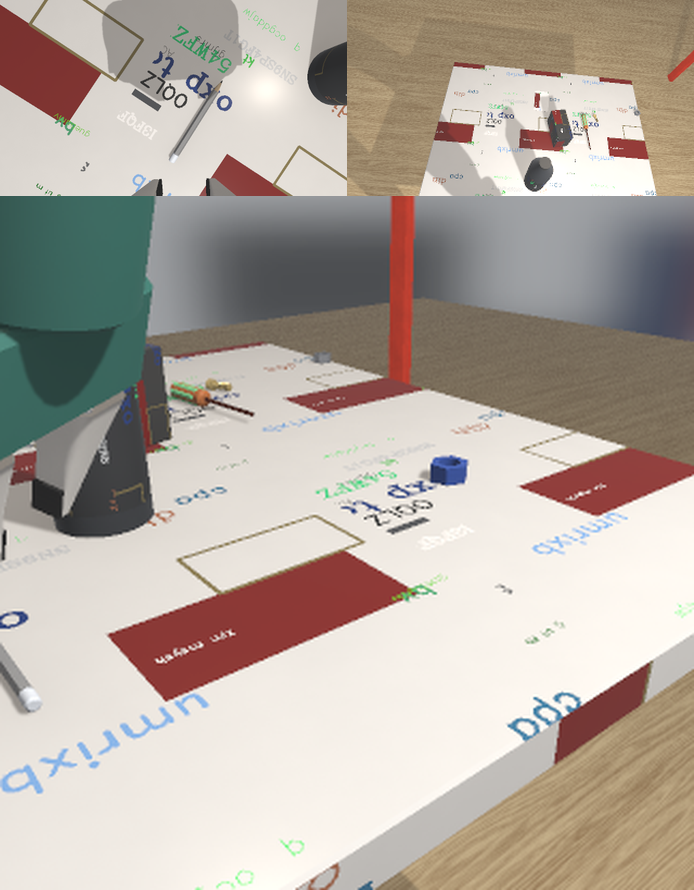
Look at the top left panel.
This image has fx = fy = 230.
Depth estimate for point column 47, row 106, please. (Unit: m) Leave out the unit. 0.259
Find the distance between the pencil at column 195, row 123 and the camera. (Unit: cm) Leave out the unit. 24.4
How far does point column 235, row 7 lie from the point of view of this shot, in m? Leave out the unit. 0.254
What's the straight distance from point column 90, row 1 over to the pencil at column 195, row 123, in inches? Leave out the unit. 6.6
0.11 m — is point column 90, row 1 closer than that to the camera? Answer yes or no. No
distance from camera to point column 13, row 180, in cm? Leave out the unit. 25.8
